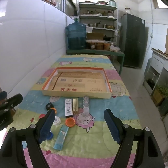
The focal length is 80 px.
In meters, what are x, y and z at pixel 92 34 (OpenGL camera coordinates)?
(0.122, 0.718, -0.990)

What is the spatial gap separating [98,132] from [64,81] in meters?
0.29

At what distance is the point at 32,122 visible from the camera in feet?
0.70

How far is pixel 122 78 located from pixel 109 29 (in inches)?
50.72

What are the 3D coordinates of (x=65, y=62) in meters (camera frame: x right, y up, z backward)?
(-0.159, 0.182, -0.648)

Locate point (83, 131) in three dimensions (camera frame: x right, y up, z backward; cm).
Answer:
(-0.1, -14.1, -20.7)

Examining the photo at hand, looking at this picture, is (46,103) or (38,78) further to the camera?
(38,78)

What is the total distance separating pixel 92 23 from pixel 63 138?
2.47 m

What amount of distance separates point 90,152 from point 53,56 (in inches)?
27.51

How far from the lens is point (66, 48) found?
1.00 meters

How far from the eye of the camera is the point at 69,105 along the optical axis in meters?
0.28

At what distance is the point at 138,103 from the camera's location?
0.94 meters

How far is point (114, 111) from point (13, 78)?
1.435 ft

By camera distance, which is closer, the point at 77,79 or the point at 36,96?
the point at 36,96

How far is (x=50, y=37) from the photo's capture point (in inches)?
21.05

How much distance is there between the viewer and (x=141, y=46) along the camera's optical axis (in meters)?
1.56

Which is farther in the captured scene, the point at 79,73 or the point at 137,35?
the point at 137,35

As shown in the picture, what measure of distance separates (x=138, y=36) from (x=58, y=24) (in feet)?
6.42

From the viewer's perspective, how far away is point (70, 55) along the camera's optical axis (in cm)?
83.2

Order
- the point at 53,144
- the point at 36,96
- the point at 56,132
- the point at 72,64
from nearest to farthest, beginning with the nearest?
the point at 53,144, the point at 56,132, the point at 36,96, the point at 72,64

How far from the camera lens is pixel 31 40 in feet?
1.06

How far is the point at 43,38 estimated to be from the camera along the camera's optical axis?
439 millimetres

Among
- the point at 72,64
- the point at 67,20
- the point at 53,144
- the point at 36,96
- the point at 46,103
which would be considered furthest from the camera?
the point at 67,20
